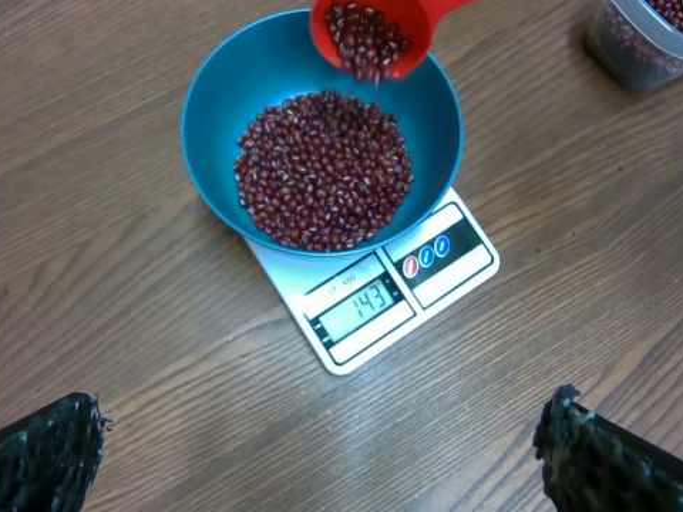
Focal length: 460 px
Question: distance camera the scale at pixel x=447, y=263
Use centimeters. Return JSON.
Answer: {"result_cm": 34.3}

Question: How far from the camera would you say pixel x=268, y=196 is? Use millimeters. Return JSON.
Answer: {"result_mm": 317}

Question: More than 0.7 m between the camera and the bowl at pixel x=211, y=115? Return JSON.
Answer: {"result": false}

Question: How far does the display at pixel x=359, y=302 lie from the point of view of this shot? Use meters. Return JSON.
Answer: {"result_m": 0.331}

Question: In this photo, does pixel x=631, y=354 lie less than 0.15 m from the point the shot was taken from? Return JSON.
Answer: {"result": false}

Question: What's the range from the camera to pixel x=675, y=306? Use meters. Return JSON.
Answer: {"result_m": 0.361}

